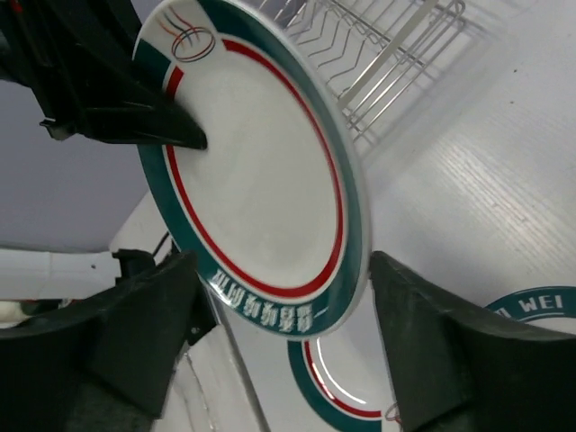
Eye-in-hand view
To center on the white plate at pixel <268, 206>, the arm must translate left.
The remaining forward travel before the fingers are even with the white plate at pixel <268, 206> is 6.7 centimeters.
